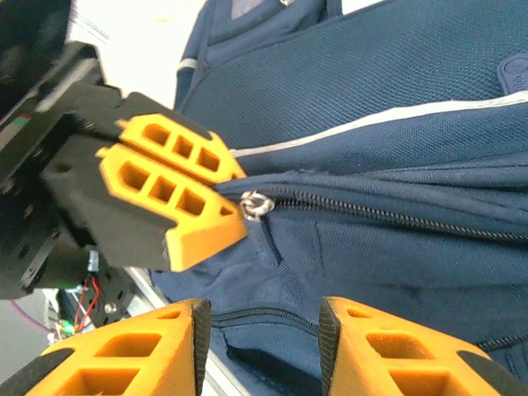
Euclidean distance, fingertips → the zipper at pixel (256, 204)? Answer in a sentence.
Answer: The straight-line distance between the gripper tips and the zipper at pixel (256, 204) is 4.4 cm.
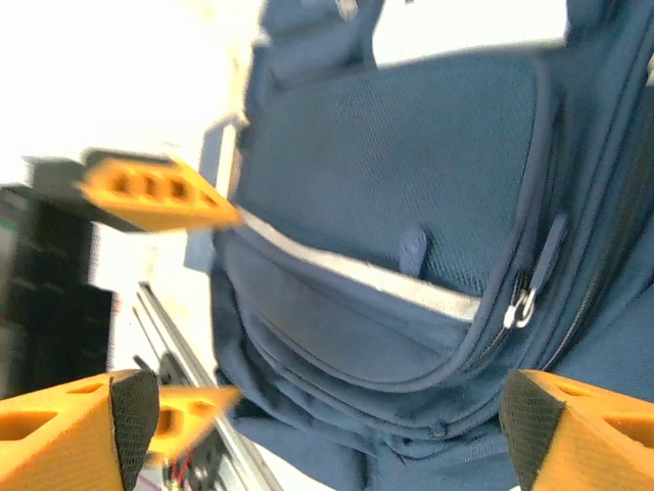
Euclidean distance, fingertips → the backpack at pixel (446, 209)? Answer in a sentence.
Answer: The straight-line distance between the gripper tips and the backpack at pixel (446, 209) is 10.4 cm.
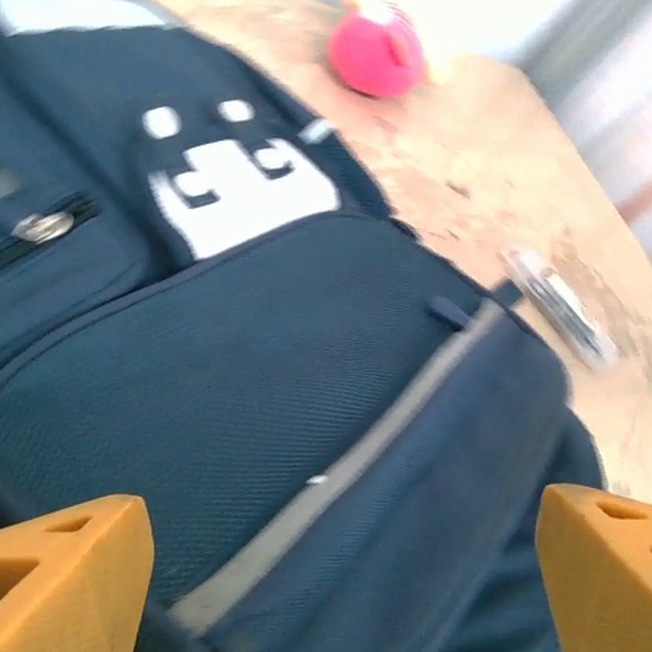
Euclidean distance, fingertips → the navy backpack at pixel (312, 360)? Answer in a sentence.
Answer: The straight-line distance between the gripper tips and the navy backpack at pixel (312, 360) is 13.3 cm.
